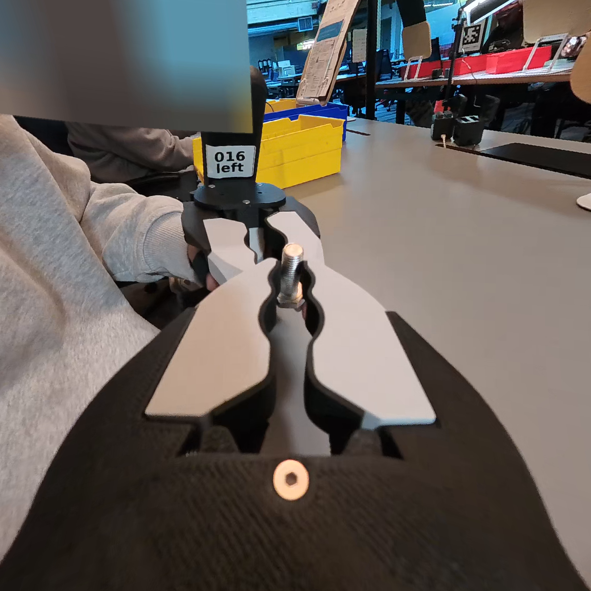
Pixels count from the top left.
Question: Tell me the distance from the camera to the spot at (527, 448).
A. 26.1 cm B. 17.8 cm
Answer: B.

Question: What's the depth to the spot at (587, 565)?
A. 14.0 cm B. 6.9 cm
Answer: A.

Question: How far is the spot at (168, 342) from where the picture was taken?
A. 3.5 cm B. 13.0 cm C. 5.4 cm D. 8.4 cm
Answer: D.

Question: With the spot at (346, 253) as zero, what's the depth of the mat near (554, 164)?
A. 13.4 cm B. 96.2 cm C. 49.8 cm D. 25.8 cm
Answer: A.

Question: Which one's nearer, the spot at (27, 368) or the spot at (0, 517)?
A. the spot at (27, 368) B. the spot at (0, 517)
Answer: B.

